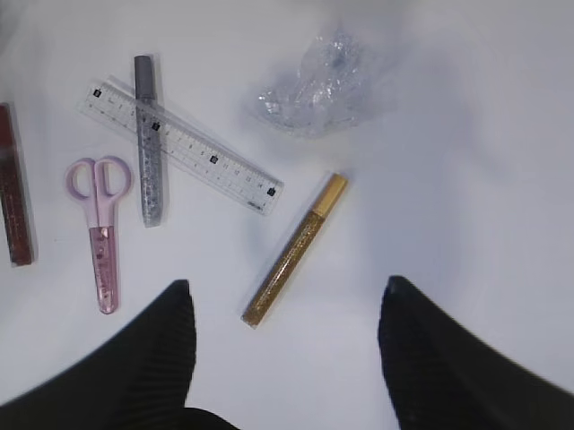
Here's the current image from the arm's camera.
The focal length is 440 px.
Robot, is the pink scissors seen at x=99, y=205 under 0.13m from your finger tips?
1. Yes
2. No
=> 2. No
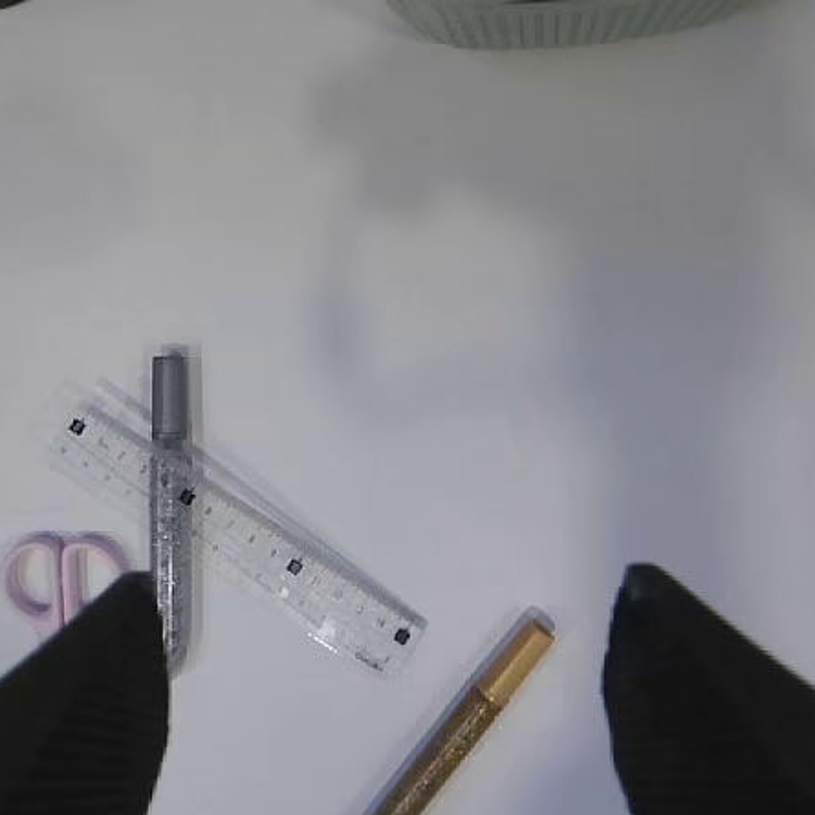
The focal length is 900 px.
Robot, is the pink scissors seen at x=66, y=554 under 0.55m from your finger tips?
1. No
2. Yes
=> 2. Yes
